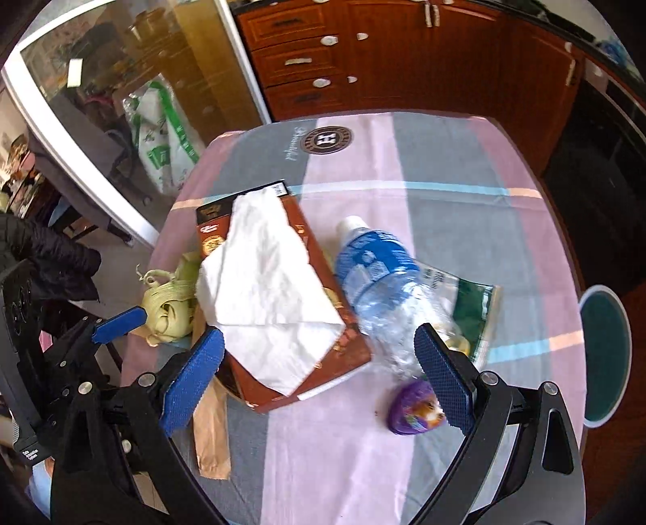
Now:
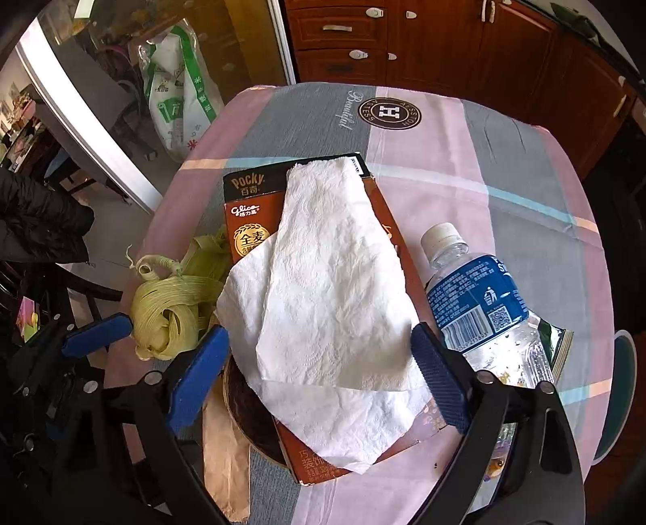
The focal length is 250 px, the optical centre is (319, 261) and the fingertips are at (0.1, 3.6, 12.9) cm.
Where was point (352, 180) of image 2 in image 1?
[271, 199]
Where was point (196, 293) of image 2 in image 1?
[185, 292]
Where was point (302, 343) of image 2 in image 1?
[241, 300]
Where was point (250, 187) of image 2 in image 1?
[212, 214]
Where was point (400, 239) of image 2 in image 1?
[309, 232]
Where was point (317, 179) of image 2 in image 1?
[250, 202]
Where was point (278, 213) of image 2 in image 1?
[228, 227]
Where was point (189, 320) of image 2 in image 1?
[181, 311]
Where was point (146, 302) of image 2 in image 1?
[151, 300]
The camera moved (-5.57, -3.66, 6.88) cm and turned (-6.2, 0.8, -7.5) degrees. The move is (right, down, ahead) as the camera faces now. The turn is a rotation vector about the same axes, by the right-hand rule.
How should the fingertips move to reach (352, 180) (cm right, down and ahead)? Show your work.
Match in image 1: (271, 199)
Lens distortion: small
With the camera's turn undone = (271, 199) rotated by (6.2, -0.8, 7.5) degrees = (276, 163)
Parallax in x = 276 - 352 = -76 px
Pixels from centre = 276 - 319 = -43 px
Depth = (focal length * move right - pixels from centre * move ahead) / parallax = (250 * (-5.57) - (-43) * 6.88) / (-76) = (-1392.5 - (-295.84)) / (-76) = -1096.66 / (-76) = 14.4 cm
Right of the camera ≈ 2.0 cm
Down from the camera ≈ -4.9 cm
Offset = (right, down, depth) - fingertips = (2.0, -4.9, 14.4) - (0.1, 3.6, 12.9) = (1.9, -8.5, 1.5) cm
If I closed now, would that point be between the fingertips? no
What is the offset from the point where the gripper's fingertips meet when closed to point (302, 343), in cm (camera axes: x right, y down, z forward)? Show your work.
Match in image 1: (241, 300)
Lens distortion: small
With the camera's turn undone = (241, 300) rotated by (6.2, -0.8, 7.5) degrees = (235, 262)
Parallax in y = 262 - 343 = -81 px
Pixels from centre = 262 - 261 = 1 px
Depth = (focal length * move down - pixels from centre * move ahead) / parallax = (250 * (-3.66) - 1 * 6.88) / (-81) = (-915 - 6.88) / (-81) = -921.88 / (-81) = 11.4 cm
Right of the camera ≈ -0.8 cm
Down from the camera ≈ 3.9 cm
Offset = (right, down, depth) - fingertips = (-0.8, 3.9, 11.4) - (0.1, 3.6, 12.9) = (-0.9, 0.3, -1.5) cm
If I closed now, would that point be between the fingertips? yes
